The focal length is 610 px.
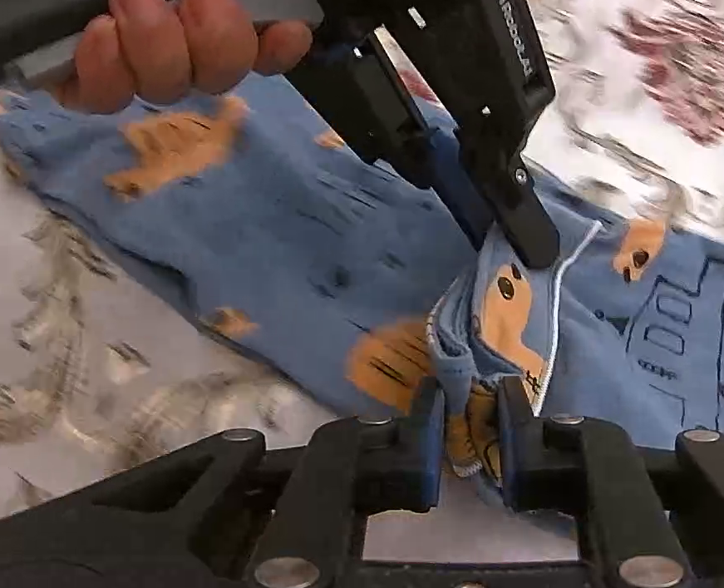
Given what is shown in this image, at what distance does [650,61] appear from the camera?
0.410 metres

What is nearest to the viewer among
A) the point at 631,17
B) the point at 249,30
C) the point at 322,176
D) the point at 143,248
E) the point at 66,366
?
the point at 249,30

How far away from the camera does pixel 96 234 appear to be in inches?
9.05

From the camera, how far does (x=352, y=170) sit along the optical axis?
0.940 feet

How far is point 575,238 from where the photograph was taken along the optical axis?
0.225 meters

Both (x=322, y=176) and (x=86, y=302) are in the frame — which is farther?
(x=322, y=176)

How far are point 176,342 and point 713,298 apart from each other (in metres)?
0.204

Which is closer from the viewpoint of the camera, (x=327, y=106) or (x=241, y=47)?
(x=241, y=47)

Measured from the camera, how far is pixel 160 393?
0.627 ft

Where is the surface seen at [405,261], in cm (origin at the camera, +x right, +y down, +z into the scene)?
(1.8, -1.3, 25.1)

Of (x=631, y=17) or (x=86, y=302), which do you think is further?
(x=631, y=17)

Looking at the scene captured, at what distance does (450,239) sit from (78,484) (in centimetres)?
17.5

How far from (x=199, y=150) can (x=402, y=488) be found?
24.0 centimetres

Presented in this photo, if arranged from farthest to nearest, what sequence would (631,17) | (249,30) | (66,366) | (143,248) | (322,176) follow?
(631,17) > (322,176) > (143,248) > (66,366) > (249,30)

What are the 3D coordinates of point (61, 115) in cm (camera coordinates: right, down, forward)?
(-14.9, -8.1, 26.7)

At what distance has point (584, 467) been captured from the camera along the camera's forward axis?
0.259 feet

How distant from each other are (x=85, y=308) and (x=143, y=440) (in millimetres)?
58

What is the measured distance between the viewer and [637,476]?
72 millimetres

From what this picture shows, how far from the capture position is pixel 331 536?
0.064 metres

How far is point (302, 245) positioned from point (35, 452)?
0.435 ft

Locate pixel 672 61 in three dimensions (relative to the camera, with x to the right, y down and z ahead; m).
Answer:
(0.235, -0.179, 0.409)

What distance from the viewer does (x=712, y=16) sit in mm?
493

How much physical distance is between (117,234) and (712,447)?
21.4cm
